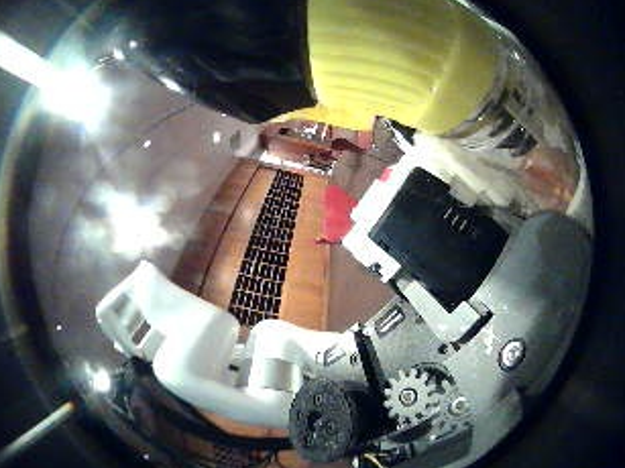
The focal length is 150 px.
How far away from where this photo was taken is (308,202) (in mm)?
3744

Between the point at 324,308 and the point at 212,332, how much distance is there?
9.081 ft

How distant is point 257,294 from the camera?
259.6 centimetres

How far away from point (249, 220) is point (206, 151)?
1688mm

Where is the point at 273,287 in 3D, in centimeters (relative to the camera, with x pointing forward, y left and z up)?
(271.6, 70.3, -98.7)

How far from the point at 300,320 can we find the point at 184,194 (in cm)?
304.9

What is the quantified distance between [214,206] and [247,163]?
167.3 centimetres

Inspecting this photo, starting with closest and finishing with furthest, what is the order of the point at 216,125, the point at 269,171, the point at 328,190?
the point at 328,190
the point at 216,125
the point at 269,171

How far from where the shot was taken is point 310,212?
3602 mm

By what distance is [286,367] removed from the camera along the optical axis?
17.2 centimetres

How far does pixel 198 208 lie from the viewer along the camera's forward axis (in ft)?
9.260

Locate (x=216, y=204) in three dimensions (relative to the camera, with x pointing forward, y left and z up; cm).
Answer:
(321.7, 221.4, 67.4)

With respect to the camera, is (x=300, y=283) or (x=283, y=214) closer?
(x=300, y=283)

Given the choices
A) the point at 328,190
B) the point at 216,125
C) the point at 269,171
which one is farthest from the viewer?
the point at 269,171

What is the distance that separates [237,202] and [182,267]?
1.839 m

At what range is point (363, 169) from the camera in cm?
221.4

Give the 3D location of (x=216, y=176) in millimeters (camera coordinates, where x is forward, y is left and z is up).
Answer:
(3110, 2215, 1333)

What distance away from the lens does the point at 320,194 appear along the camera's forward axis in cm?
394.3

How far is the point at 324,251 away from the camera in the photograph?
10.474 ft

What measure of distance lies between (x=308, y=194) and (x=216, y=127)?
2605 millimetres

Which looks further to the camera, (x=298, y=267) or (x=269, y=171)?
(x=269, y=171)

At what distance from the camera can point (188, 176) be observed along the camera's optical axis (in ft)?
7.237

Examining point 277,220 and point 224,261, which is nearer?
point 224,261
